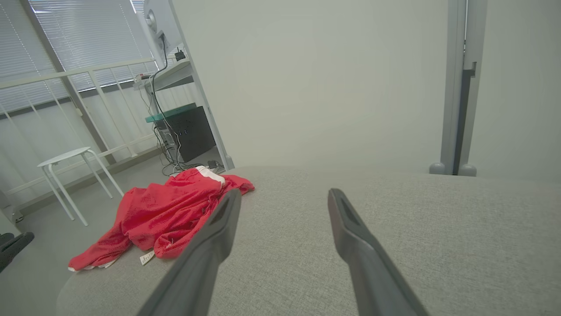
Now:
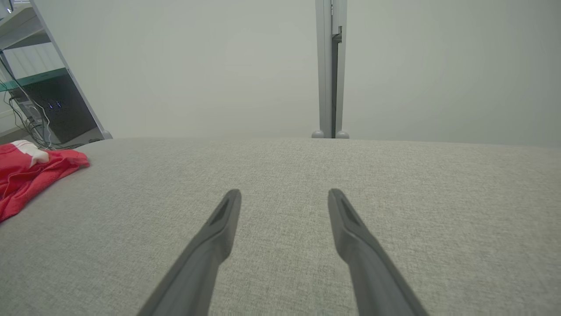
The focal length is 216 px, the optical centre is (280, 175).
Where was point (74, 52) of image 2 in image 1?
[214, 95]
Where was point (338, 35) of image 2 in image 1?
[471, 70]
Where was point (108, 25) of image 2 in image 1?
[245, 74]
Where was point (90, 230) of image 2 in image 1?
[292, 246]
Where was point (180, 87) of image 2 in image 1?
[297, 122]
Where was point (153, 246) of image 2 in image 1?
hidden
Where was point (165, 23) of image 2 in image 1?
[293, 70]
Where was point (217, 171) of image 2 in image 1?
[379, 206]
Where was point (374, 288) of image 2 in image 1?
on the gripper
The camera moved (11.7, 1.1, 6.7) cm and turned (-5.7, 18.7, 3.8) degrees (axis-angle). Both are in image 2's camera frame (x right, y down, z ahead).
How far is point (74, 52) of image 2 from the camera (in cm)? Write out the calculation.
In image 1: (214, 95)
Lens distortion: too large to triangulate
Depth ≈ 76.7 cm
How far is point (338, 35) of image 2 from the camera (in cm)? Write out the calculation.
In image 1: (471, 70)
Lens distortion: too large to triangulate
Depth ≈ 51.4 cm
